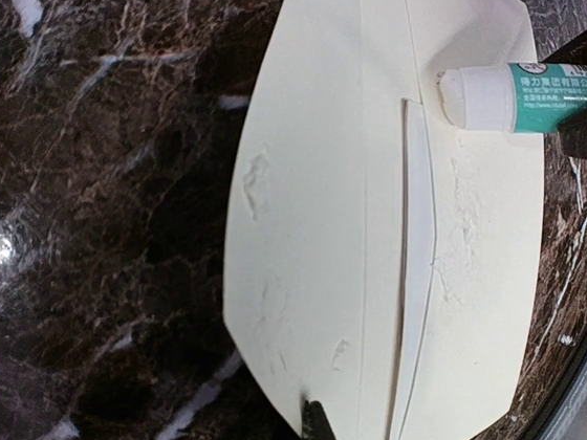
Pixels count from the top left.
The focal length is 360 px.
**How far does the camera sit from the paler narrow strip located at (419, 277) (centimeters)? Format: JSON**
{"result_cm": 11.1}

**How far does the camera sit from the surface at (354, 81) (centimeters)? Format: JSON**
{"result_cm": 9.3}

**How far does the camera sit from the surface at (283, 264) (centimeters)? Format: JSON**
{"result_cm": 8.9}

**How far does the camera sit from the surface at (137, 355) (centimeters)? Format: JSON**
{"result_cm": 7.6}

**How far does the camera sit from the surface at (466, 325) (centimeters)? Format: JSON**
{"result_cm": 12.7}

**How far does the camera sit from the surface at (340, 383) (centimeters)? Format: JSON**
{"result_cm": 10.0}

